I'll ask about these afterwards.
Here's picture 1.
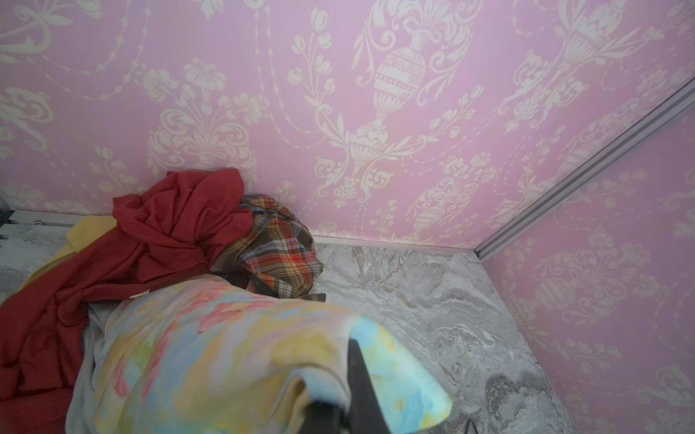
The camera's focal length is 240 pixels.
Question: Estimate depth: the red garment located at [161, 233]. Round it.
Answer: That's 0.38 meters.

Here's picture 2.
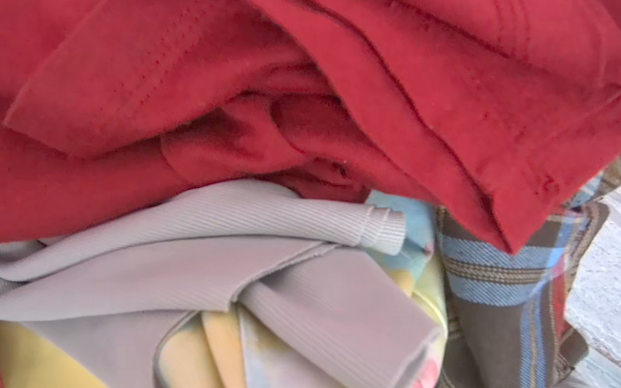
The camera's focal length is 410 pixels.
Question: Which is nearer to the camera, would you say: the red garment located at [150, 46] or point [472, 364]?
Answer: The red garment located at [150, 46] is closer to the camera.

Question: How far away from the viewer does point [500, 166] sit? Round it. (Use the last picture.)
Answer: Its depth is about 0.10 meters.

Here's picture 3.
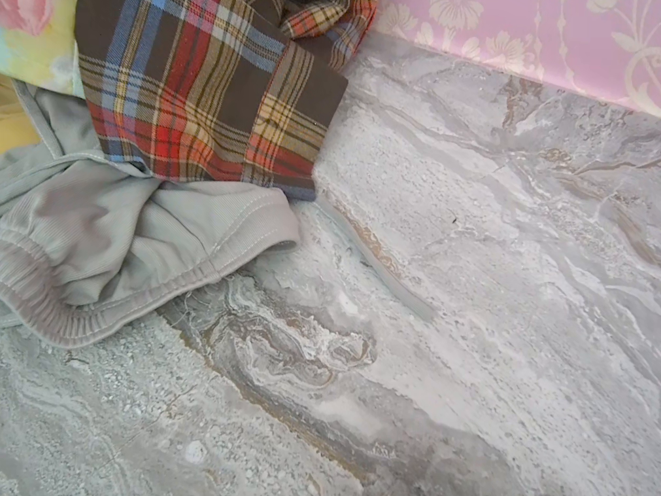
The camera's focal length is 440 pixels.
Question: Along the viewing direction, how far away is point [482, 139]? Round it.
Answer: It's about 0.37 meters away.

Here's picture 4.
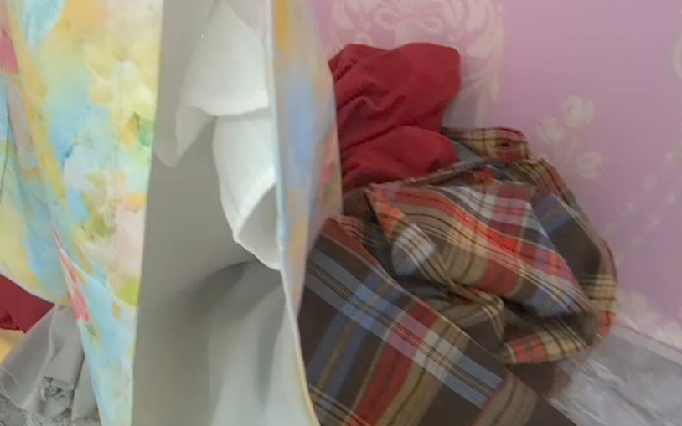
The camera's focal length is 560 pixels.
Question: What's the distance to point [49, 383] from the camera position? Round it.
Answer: It's roughly 0.34 meters from the lens.

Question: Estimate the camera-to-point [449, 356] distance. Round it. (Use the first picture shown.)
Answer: The depth is 0.56 meters.

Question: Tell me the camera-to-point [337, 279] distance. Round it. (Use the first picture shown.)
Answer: Estimated at 0.57 meters.

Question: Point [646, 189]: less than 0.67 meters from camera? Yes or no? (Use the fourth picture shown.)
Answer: yes

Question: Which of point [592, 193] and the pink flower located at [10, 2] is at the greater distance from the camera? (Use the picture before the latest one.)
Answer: The more distant is point [592, 193].

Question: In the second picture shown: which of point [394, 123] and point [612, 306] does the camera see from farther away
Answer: I think point [612, 306].

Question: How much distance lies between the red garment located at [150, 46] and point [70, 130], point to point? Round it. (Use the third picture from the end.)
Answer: It's about 0.03 meters.

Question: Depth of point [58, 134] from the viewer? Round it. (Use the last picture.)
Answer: Point [58, 134] sits about 0.17 meters away.

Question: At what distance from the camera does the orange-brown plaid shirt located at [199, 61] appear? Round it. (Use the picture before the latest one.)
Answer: Approximately 0.28 meters.

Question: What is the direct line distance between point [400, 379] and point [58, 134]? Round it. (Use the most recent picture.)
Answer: ~0.23 meters

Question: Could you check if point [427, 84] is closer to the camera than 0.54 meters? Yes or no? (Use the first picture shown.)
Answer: yes

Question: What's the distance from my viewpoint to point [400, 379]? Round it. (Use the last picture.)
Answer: Somewhere near 0.33 meters.

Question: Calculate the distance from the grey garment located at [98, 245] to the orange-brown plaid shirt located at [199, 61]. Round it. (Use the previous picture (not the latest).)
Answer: The distance is about 0.12 meters.

